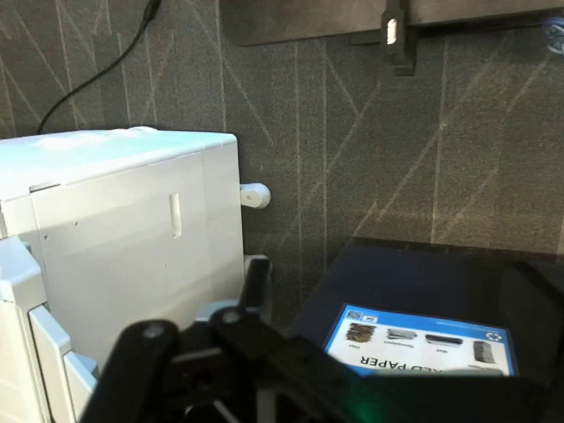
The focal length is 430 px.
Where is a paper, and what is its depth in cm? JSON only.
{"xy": [380, 339], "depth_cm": 71.3}
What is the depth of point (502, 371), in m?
0.63
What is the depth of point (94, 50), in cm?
138.8
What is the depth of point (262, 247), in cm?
137.7
